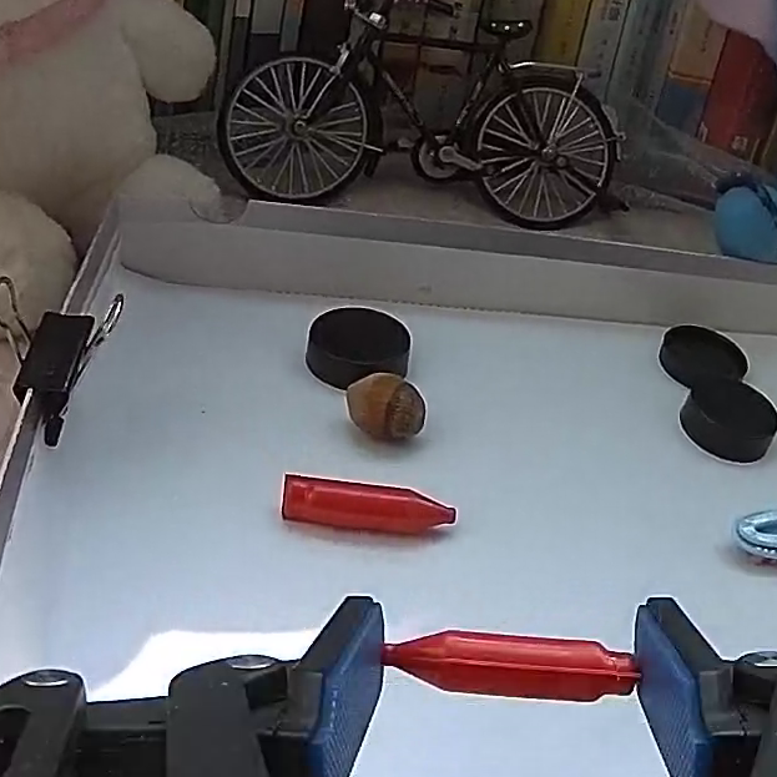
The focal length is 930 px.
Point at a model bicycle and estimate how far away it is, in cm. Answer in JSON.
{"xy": [530, 135], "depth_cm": 40.7}
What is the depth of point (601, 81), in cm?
45.1
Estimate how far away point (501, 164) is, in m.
0.41
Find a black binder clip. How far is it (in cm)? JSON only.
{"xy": [53, 354], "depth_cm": 22.3}
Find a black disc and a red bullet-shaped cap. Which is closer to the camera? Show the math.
Black disc: pixel (349, 343), depth: about 29.3 cm
Red bullet-shaped cap: pixel (357, 505), depth: about 24.1 cm
Comparison: 24.1 < 29.3
Closer to the camera: red bullet-shaped cap
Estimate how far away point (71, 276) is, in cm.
27.7
